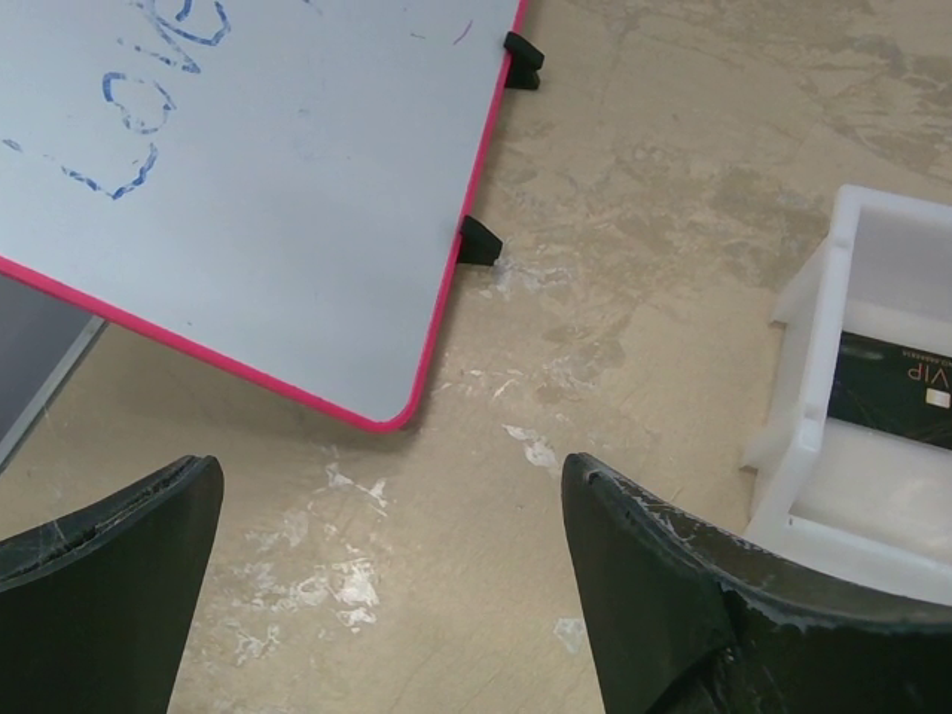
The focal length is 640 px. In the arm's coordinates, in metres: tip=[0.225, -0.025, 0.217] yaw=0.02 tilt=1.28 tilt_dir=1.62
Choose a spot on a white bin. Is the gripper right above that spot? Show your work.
White bin: pixel (909, 516)
Spot straight below the gripper: (445, 581)
Offset right in the picture ≈ 0.234 m
Offset up in the picture ≈ 0.026 m
Picture right, in the arm's axes = (cos(yaw), sin(yaw)) = (cos(0.02), sin(0.02)) = (1.000, 0.020)
Picture up, in the arm's axes = (-sin(yaw), cos(yaw)) = (-0.020, 1.000)
Move = offset right × picture right + offset up × picture up = 0.234 × (1.000, 0.020) + 0.026 × (-0.020, 1.000) = (0.233, 0.031) m
Target = tip + move = (0.225, -0.025) + (0.233, 0.031) = (0.458, 0.006) m
Distance to move = √(0.233² + 0.031²) = 0.235 m
Lined up (within 0.02 m)? 0.235 ≥ 0.02, so no
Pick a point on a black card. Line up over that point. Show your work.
Black card: pixel (896, 383)
Spot straight below the gripper: (445, 581)
Offset right in the picture ≈ 0.245 m
Offset up in the picture ≈ 0.096 m
Picture right, in the arm's axes = (cos(yaw), sin(yaw)) = (cos(0.02), sin(0.02)) = (1.000, 0.020)
Picture up, in the arm's axes = (-sin(yaw), cos(yaw)) = (-0.020, 1.000)
Move = offset right × picture right + offset up × picture up = 0.245 × (1.000, 0.020) + 0.096 × (-0.020, 1.000) = (0.243, 0.101) m
Target = tip + move = (0.225, -0.025) + (0.243, 0.101) = (0.468, 0.076) m
Distance to move = √(0.243² + 0.101²) = 0.263 m
Lined up before moving (within 0.02 m)? 0.263 ≥ 0.02, so no
